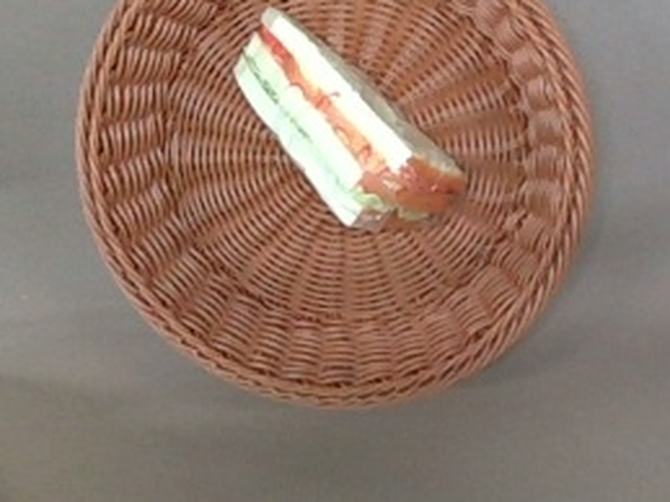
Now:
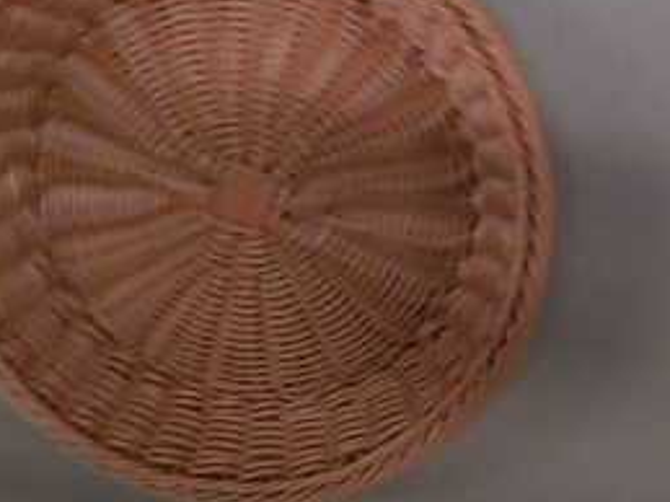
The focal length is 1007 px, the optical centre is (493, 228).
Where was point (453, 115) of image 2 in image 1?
[485, 41]
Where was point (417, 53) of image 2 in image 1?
[444, 0]
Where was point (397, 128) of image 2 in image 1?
[444, 65]
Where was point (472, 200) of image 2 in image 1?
[518, 106]
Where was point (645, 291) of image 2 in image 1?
out of view
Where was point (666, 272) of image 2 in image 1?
out of view
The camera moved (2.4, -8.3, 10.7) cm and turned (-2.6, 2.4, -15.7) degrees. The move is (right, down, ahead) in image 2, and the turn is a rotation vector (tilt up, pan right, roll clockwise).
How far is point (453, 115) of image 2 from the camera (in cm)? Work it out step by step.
Same point in image 1: (485, 41)
Lens distortion: small
With the camera's turn undone = (485, 41) rotated by (2.6, -2.4, 15.7) degrees = (501, -7)
Parallax in y = -7 − 115 = -122 px
Pixels from centre = -7 − 228 = -235 px
Depth = (focal length × move down − pixels from centre × move ahead) / parallax = (1007 × (-8.3) − (-235) × 10.7) / (-122) = (-8358.1 − (-2514.5)) / (-122) = -5843.6 / (-122) = 47.9 cm
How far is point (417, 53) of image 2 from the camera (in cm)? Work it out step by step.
Same point in image 1: (444, 0)
Lens distortion: small
With the camera's turn undone = (444, 0) rotated by (2.6, -2.4, 15.7) degrees = (472, -59)
Parallax in y = -59 − 53 = -112 px
Pixels from centre = -59 − 228 = -287 px
Depth = (focal length × move down − pixels from centre × move ahead) / parallax = (1007 × (-8.3) − (-287) × 10.7) / (-112) = (-8358.1 − (-3070.9)) / (-112) = -5287.2 / (-112) = 47.2 cm
